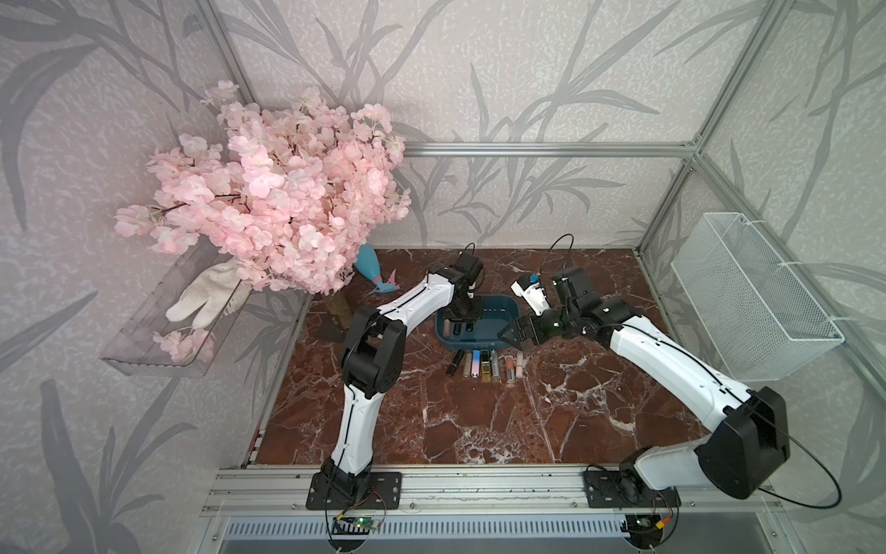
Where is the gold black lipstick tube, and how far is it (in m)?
(485, 354), 0.951 m
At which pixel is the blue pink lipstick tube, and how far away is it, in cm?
(475, 354), 94.8 cm
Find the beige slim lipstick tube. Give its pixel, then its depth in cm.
(467, 364), 93.7 cm
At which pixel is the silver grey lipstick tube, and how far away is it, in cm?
(494, 357), 94.4 cm
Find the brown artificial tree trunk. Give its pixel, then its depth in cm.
(337, 303), 91.9 cm
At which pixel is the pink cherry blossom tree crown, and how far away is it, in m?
(296, 218), 0.649 m
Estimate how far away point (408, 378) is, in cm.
92.0
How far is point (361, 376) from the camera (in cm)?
57.5
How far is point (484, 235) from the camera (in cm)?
123.4
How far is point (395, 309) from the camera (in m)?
0.586
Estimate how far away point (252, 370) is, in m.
0.904
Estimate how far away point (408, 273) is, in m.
1.164
